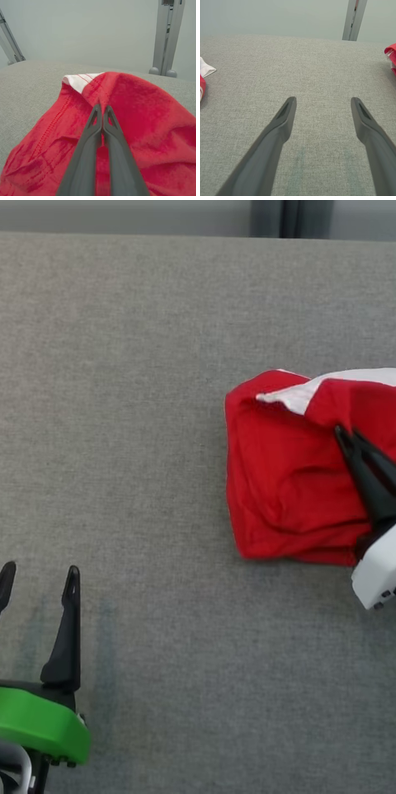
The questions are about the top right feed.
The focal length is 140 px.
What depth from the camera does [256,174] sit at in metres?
0.06

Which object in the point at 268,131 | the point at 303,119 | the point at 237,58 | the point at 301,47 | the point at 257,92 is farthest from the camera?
the point at 301,47

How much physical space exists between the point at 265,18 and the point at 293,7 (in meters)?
0.14

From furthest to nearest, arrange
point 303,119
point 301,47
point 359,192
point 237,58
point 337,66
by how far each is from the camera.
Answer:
point 301,47 → point 237,58 → point 337,66 → point 303,119 → point 359,192

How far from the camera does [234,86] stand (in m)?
0.22

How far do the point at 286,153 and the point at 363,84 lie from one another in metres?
0.16

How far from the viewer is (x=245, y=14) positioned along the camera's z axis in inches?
23.89

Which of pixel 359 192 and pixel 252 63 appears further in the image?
pixel 252 63

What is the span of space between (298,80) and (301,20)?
0.49 meters

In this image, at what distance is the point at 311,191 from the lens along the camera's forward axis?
123 millimetres

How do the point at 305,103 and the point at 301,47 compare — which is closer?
the point at 305,103

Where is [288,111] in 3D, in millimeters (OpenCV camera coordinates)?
(-6, 9, 90)

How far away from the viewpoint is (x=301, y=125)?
0.17 meters

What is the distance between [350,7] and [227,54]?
20.90 inches

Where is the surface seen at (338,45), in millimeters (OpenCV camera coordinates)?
(102, -133, 324)

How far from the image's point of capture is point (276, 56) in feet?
0.91

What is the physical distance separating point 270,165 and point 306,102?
0.12 metres

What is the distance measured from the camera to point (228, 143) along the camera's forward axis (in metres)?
0.16

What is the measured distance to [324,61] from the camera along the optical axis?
259mm

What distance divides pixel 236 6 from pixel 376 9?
599 mm

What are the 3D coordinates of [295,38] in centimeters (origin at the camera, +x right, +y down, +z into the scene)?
(-0.5, -16.4, 36.8)

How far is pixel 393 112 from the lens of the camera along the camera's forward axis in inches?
6.61

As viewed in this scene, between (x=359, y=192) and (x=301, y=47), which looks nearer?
(x=359, y=192)
